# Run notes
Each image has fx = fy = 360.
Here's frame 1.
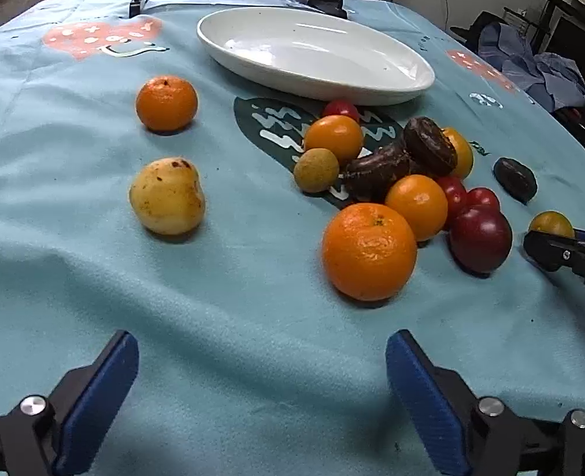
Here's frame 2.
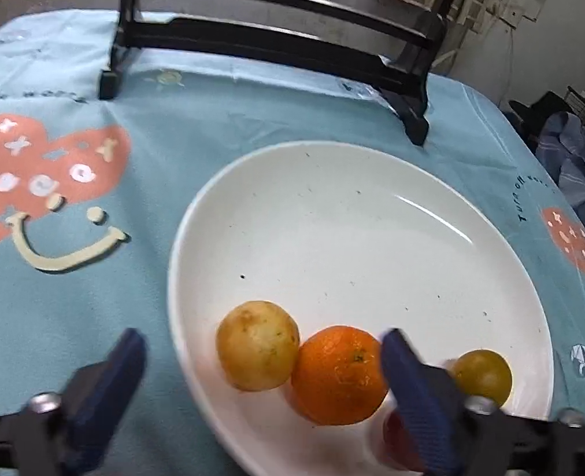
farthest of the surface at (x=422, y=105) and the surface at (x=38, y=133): the surface at (x=422, y=105)
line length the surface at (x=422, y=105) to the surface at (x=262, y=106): 19.5 centimetres
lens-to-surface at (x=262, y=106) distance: 32.6 centimetres
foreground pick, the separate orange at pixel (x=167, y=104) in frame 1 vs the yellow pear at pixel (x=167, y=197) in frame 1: the yellow pear
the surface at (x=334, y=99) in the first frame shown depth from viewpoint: 27.4 centimetres
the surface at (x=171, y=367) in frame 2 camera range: 15.6 centimetres
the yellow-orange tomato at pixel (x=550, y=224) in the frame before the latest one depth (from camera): 20.2 centimetres
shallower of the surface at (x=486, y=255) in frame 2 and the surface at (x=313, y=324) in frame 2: the surface at (x=313, y=324) in frame 2
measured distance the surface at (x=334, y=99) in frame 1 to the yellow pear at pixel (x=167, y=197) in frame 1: 17.6 centimetres
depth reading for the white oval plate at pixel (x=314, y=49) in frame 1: 38.7 centimetres
